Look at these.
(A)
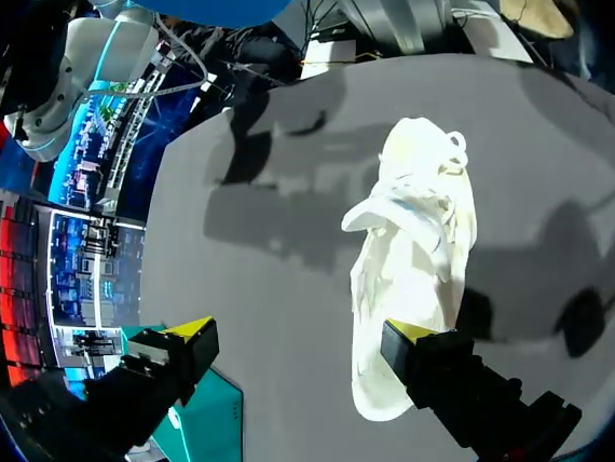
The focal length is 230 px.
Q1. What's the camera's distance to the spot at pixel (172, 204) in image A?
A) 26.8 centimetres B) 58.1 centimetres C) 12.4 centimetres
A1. B) 58.1 centimetres

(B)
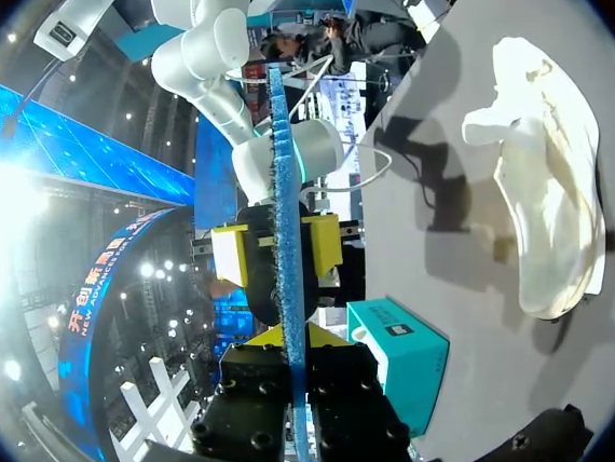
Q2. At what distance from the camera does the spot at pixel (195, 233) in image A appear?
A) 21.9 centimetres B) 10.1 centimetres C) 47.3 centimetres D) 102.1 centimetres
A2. C) 47.3 centimetres

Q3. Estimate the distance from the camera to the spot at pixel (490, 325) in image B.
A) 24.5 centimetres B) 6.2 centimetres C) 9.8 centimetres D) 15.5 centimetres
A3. A) 24.5 centimetres

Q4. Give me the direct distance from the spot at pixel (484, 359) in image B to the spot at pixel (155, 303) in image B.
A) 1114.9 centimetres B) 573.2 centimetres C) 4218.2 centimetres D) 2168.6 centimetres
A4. B) 573.2 centimetres

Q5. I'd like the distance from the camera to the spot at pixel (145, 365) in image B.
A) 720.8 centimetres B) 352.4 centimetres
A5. B) 352.4 centimetres

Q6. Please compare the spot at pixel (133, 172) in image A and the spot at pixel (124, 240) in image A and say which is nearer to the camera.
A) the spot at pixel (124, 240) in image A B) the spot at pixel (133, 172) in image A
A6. B) the spot at pixel (133, 172) in image A

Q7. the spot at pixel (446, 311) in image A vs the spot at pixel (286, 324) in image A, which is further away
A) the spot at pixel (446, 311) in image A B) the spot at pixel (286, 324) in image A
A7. B) the spot at pixel (286, 324) in image A

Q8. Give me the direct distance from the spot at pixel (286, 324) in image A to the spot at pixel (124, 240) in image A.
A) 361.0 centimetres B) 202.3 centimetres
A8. A) 361.0 centimetres

